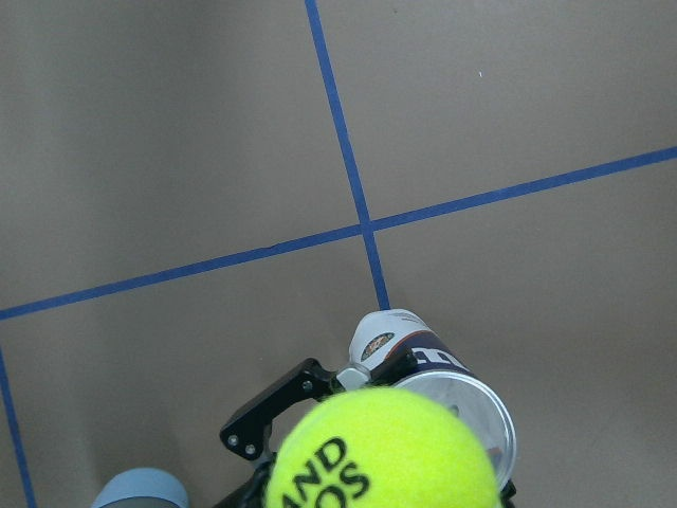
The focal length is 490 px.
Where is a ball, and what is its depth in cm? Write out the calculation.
Position in the image: (372, 447)
Opposite edges: (280, 447), (482, 447)
Size in the image = 482 - 280 = 202 px
Physical size ~ 5.1 cm
Depth = focal length * physical size / size in the image = 490 * 5.1 / 202 = 12.4 cm
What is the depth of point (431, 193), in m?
0.45
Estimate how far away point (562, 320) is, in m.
0.44
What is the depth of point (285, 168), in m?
0.46
